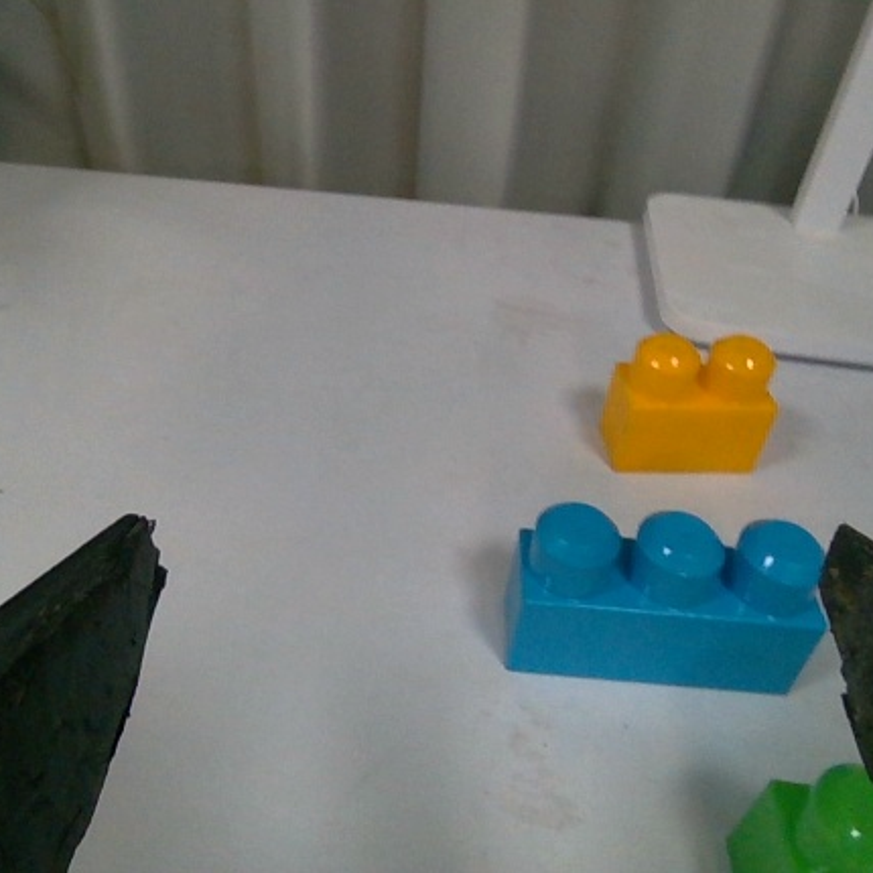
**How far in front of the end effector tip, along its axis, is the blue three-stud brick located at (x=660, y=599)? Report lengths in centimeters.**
about 10.7 cm

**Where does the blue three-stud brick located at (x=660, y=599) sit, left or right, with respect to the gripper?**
right

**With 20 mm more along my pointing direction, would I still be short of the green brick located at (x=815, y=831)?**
yes

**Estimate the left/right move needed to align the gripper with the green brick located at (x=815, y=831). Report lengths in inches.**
right: 3.4 in

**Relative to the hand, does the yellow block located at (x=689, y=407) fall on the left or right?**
right

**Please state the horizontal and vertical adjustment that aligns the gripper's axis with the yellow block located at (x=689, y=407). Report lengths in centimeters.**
right: 10.8 cm, down: 10.6 cm

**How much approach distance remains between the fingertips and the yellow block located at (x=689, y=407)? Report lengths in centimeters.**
about 21.2 cm

